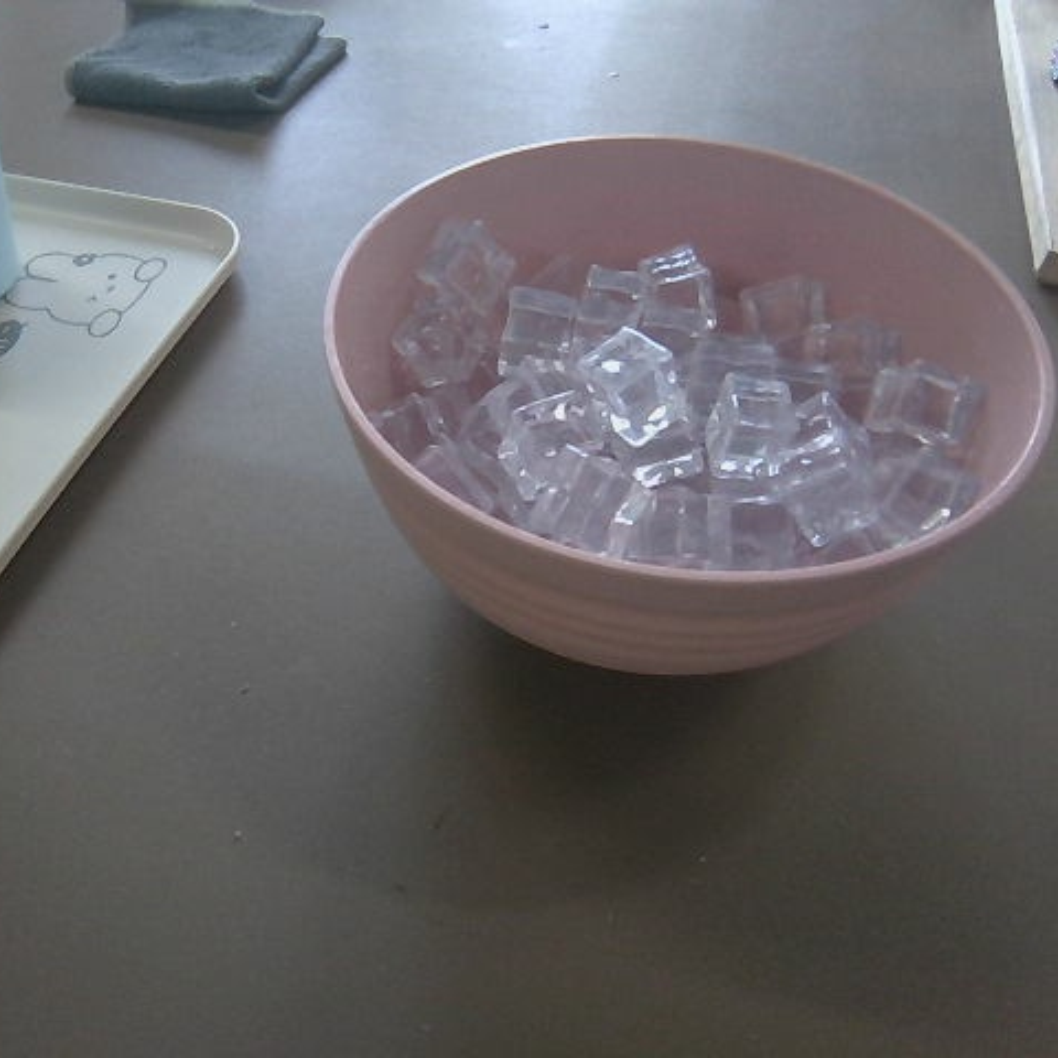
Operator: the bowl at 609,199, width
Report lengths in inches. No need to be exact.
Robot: Looks like 7 inches.
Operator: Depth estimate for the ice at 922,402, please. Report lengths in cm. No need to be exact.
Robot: Approximately 29 centimetres.
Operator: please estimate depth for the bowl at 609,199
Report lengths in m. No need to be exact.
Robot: 0.35 metres.
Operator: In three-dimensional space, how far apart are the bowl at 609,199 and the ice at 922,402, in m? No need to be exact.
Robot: Roughly 0.13 metres.
